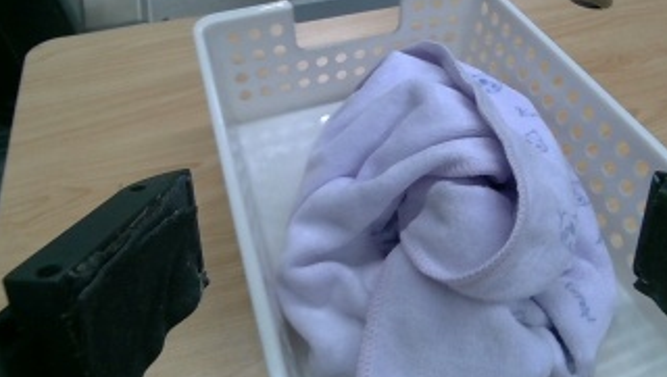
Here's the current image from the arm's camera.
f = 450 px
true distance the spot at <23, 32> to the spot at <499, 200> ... 132.3 centimeters
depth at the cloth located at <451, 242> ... 19.0 centimeters
